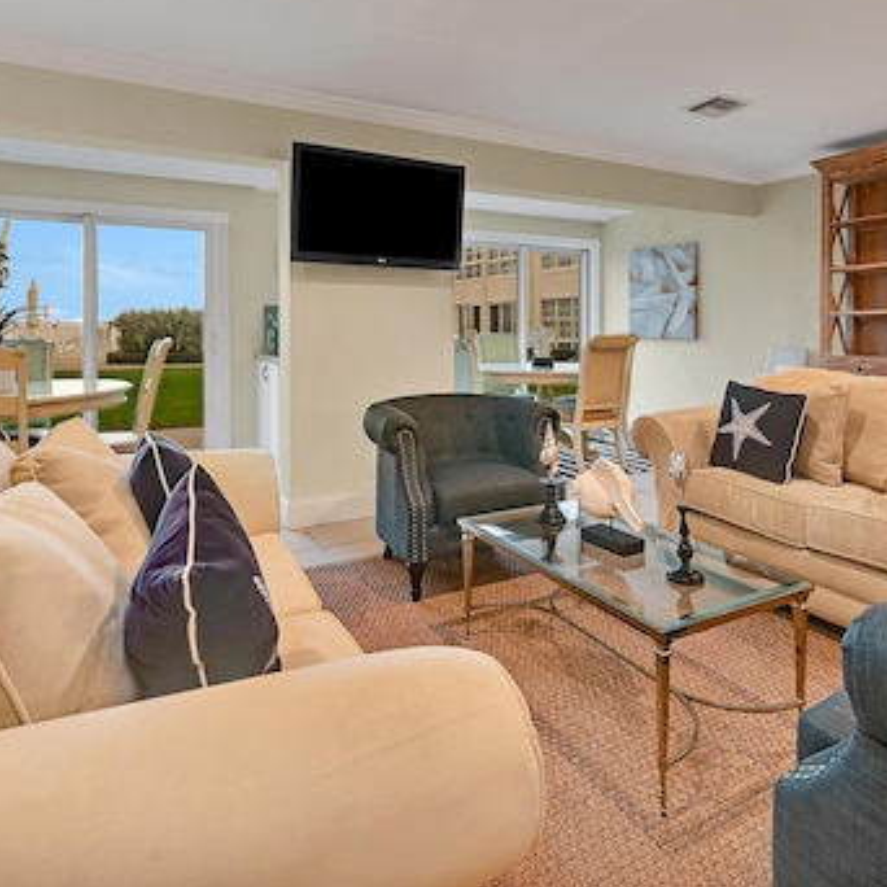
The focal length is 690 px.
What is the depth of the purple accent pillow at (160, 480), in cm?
160.5
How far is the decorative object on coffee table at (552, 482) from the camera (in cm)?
243.1
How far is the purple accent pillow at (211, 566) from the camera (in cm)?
97.5
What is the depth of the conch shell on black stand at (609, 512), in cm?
225.0
